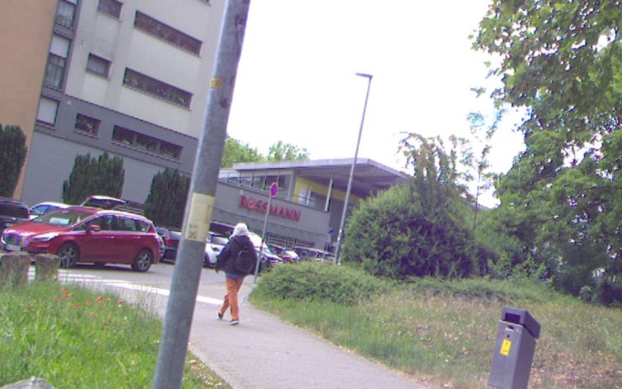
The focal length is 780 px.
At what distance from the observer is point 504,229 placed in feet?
98.1

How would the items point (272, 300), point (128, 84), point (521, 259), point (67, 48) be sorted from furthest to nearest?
1. point (128, 84)
2. point (67, 48)
3. point (521, 259)
4. point (272, 300)

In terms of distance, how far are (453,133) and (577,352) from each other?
14444 mm

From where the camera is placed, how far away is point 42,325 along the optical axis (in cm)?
868

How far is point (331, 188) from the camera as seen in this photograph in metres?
53.4

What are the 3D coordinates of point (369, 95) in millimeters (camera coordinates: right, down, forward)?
(1774, -2756, 23109)

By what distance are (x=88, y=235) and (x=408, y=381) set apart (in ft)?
47.8

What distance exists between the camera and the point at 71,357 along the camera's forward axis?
303 inches

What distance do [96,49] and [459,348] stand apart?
30.1 metres

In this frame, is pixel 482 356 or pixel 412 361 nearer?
pixel 412 361

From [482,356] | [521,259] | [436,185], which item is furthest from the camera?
[521,259]

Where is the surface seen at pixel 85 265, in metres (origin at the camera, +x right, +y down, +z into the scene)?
(-6.46, 2.07, 24.16)

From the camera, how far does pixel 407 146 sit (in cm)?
2412

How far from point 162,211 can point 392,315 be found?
78.1 feet

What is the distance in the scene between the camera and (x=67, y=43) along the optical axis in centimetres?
3791

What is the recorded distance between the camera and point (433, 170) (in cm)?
2368

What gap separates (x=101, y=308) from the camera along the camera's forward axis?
1111 cm

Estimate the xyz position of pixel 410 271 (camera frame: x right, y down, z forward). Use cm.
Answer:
(277, 205, 2136)

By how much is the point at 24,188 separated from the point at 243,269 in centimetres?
2579

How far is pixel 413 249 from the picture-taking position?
71.2ft

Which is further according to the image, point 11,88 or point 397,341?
point 11,88

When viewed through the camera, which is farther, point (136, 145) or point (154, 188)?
point (136, 145)

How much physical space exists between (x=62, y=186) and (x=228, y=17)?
117ft
